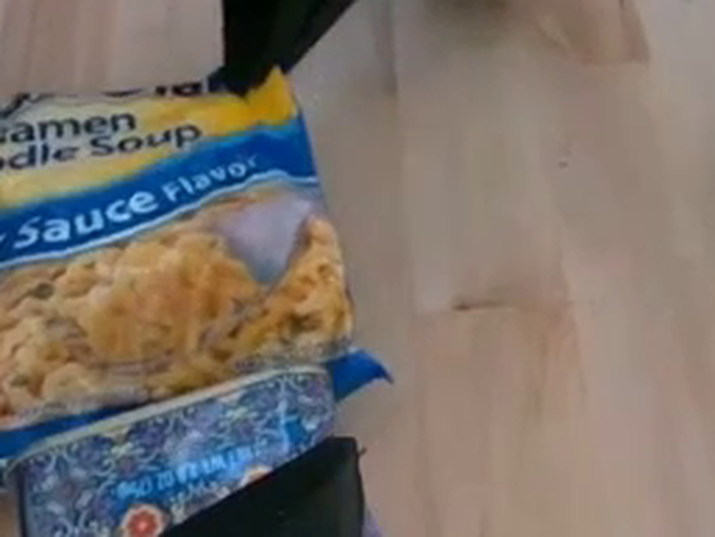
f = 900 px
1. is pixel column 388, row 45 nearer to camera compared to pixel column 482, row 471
No.
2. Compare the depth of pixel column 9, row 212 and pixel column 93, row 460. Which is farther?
Pixel column 9, row 212.
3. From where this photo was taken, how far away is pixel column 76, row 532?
17.9 centimetres.
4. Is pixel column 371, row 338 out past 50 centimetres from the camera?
No.
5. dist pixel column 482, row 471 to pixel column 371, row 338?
4.8 centimetres.
